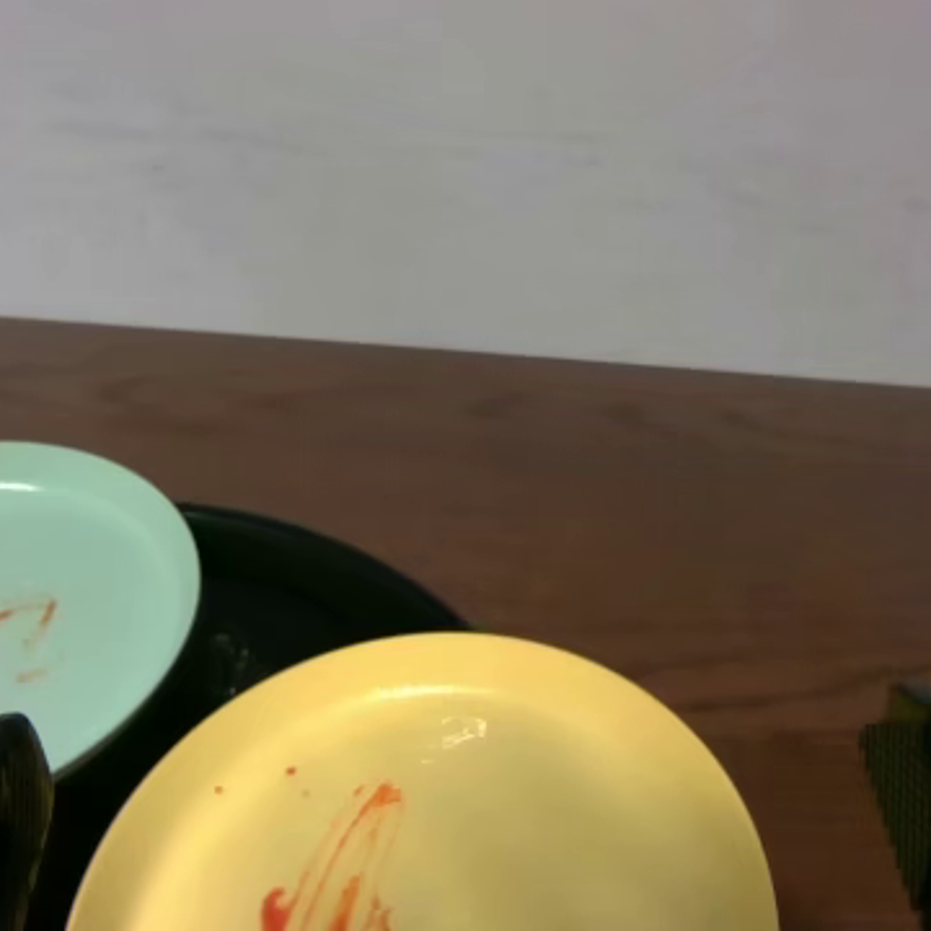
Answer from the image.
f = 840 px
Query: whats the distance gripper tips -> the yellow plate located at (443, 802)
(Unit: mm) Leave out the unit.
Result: 184
